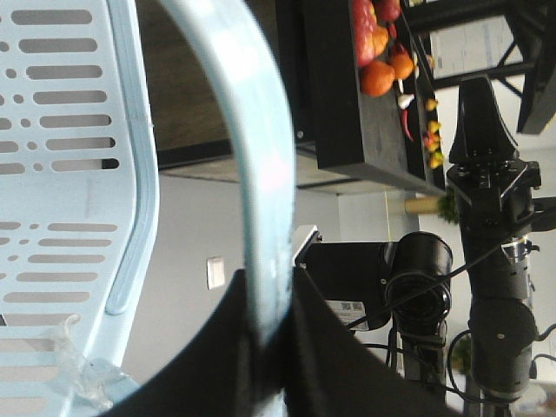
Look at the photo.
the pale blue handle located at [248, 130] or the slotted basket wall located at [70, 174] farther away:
The slotted basket wall
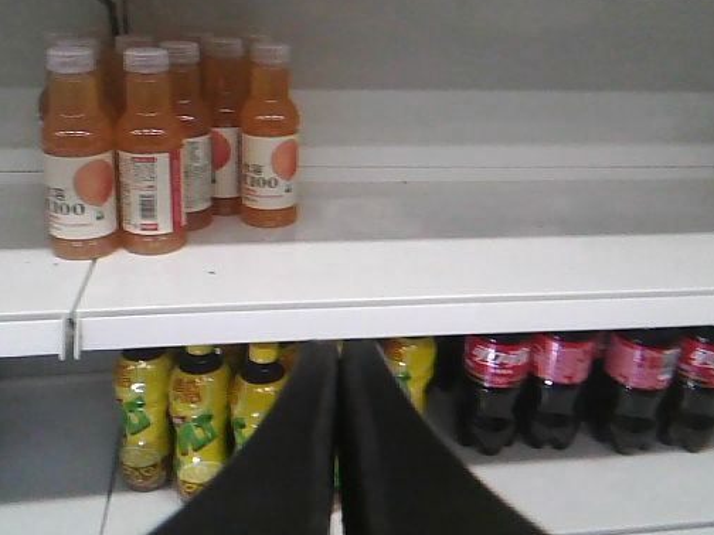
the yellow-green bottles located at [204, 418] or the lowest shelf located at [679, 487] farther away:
The lowest shelf
